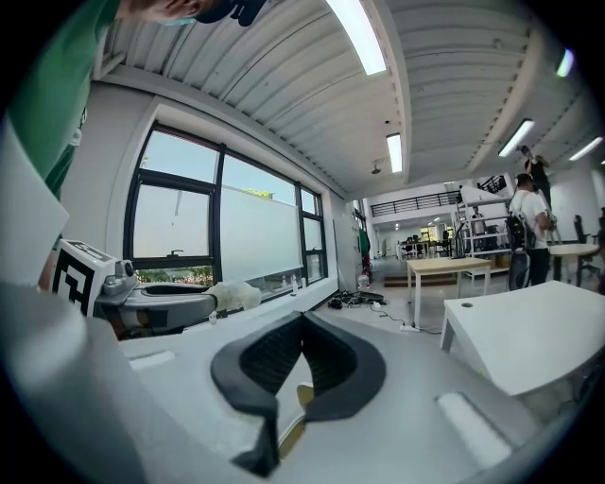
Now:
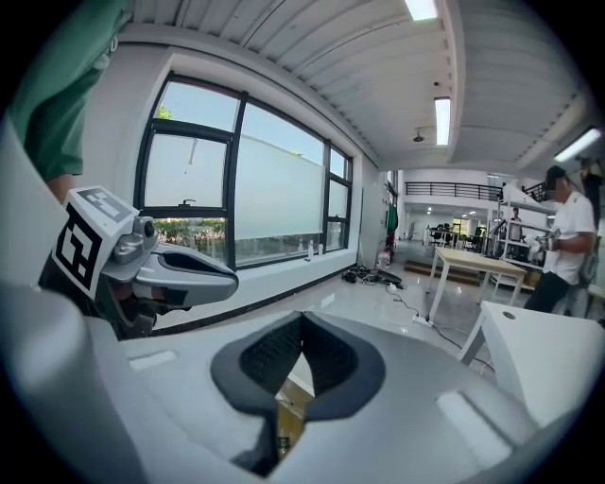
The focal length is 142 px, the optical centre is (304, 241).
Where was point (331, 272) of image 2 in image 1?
[317, 303]
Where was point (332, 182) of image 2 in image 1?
[305, 219]
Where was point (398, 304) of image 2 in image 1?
[384, 319]
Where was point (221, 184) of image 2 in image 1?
[207, 233]
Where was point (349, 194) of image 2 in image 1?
[322, 227]
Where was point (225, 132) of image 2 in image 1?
[207, 184]
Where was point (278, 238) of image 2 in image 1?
[262, 278]
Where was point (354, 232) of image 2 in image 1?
[331, 260]
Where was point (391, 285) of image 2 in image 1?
[375, 303]
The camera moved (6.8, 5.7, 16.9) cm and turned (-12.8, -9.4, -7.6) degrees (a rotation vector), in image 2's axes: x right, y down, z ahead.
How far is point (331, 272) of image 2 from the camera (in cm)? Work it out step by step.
In image 1: (317, 303)
Lens distortion: small
Corrected for the turn = (317, 303) rotated by (12.8, 9.4, 7.6) degrees = (333, 272)
Parallax in x = 333 - 331 = 2 px, too small to triangulate
Depth ≈ 248.3 cm
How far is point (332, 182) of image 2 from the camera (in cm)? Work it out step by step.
In image 1: (305, 219)
Lens distortion: small
Corrected for the turn = (305, 219) rotated by (12.8, 9.4, 7.6) degrees = (335, 186)
Parallax in y = 186 - 182 = 4 px, too small to triangulate
Depth ≈ 263.9 cm
